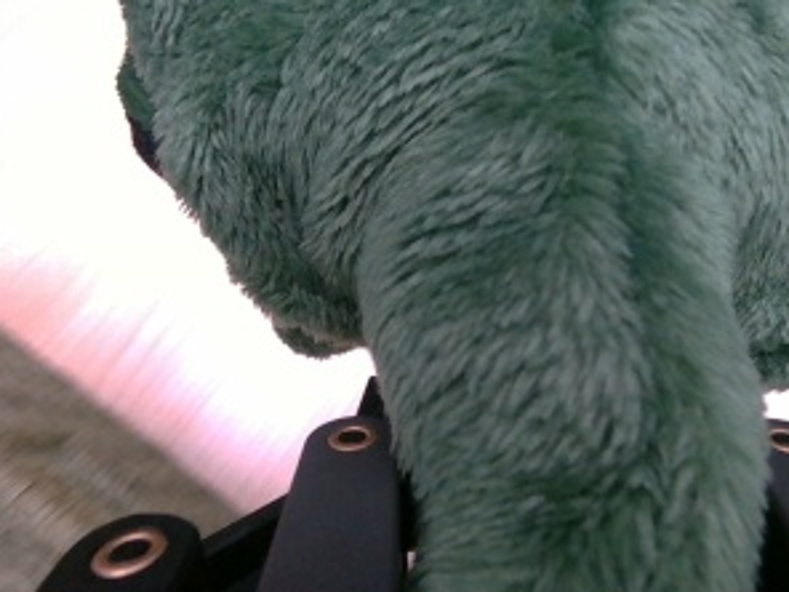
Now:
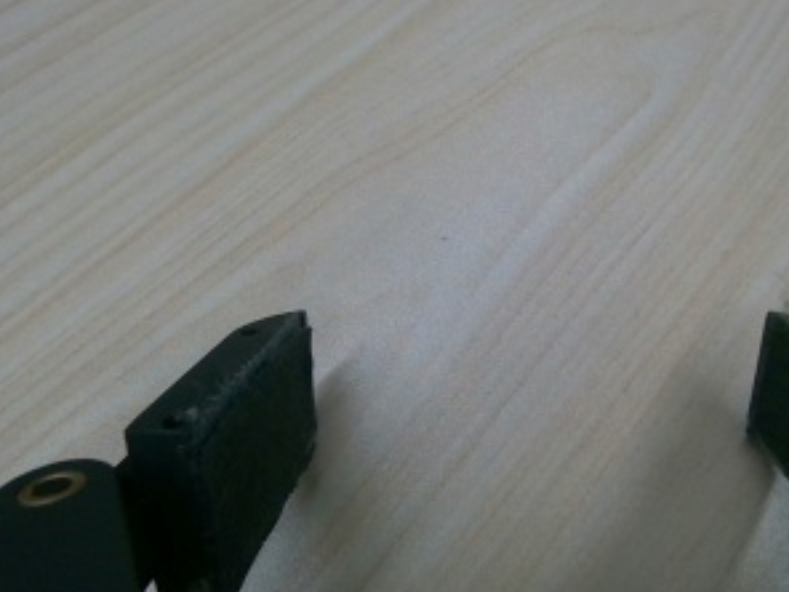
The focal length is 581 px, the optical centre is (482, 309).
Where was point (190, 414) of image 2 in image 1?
on the gripper
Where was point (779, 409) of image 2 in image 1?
on the gripper
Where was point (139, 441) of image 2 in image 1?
on the gripper
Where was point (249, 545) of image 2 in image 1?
on the gripper
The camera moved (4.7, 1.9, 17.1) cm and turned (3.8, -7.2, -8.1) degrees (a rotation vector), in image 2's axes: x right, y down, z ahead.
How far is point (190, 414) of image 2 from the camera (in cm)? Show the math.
Match in image 1: it moves with the camera, so can't triangulate
Depth by eye: about 6.0 cm
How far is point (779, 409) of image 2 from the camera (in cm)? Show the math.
Match in image 1: it moves with the camera, so can't triangulate
Depth by eye: about 8.4 cm
